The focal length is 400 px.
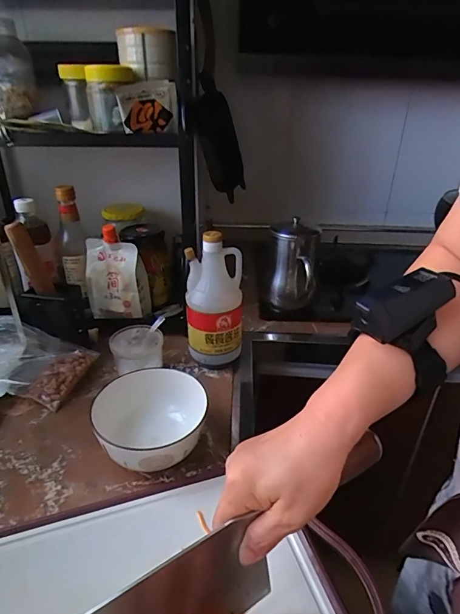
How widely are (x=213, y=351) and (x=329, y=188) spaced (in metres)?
0.755

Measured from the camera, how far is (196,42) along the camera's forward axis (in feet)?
2.415

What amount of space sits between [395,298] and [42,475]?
0.446 meters

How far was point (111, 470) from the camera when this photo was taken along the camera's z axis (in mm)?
481

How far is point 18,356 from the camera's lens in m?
0.630

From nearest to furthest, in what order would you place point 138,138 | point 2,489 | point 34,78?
1. point 2,489
2. point 138,138
3. point 34,78

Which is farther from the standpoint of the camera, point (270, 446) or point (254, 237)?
point (254, 237)

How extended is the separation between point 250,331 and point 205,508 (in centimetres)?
38.7

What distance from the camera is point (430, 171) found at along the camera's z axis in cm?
112.7

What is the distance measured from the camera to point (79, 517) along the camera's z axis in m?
0.412

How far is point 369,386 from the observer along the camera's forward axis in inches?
11.41

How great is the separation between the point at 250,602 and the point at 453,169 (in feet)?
3.853

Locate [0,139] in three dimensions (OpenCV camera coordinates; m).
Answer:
(-0.353, -0.258, 0.612)

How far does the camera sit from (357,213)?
1.192 metres

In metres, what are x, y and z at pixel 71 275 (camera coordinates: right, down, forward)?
(-0.289, -0.057, 0.723)

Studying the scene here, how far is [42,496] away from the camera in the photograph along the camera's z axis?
17.77 inches

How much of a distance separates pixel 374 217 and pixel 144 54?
0.807 meters

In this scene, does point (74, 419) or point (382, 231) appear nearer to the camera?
point (74, 419)

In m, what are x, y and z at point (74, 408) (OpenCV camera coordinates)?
(-0.225, 0.148, 0.577)

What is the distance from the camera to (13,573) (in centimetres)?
36.8

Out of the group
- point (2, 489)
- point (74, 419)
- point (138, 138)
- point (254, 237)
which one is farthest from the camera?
point (254, 237)

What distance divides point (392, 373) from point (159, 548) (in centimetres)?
28.6
